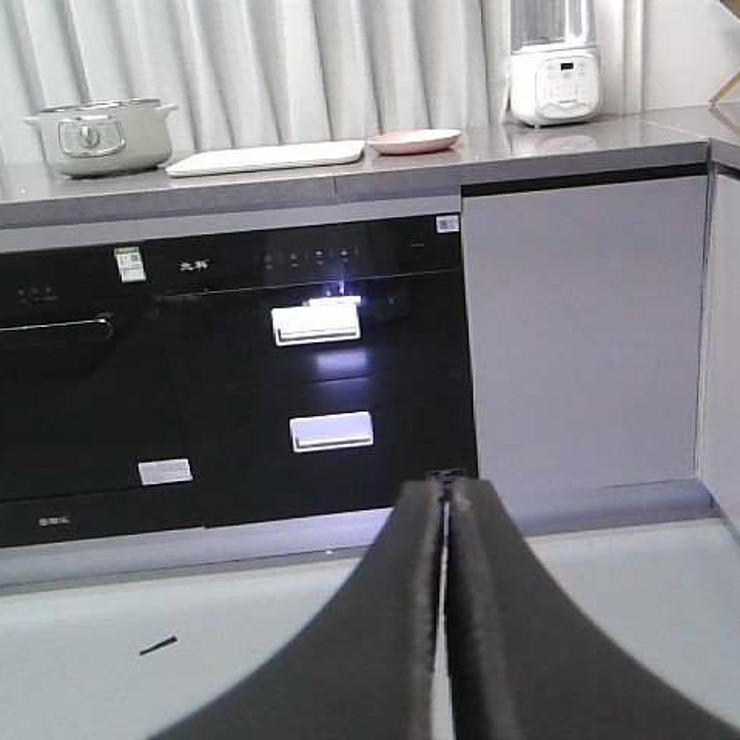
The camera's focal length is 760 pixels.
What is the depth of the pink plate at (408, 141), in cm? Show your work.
True span ≈ 18.9 cm
Endpoints: (367, 141), (455, 141)
Span in pixels = 455 − 367 = 88 px
Distance = focal length × true span / span in pixels = 760 × 18.9 / 88 = 163.2 cm
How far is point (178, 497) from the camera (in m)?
1.613
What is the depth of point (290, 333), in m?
1.495
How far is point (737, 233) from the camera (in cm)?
132.9
